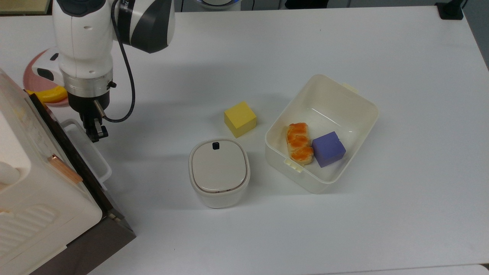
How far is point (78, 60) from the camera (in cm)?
53.5
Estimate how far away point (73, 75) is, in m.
0.56
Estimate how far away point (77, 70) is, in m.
0.56
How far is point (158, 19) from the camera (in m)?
0.58
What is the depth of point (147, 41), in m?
0.59
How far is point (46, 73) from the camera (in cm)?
59.0
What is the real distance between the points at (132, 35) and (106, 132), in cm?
20.6
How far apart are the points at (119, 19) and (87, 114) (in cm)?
19.4
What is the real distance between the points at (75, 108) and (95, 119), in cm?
4.3
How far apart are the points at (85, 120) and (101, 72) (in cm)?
15.2
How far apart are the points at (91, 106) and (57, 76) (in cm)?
7.7
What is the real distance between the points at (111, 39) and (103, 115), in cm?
20.1
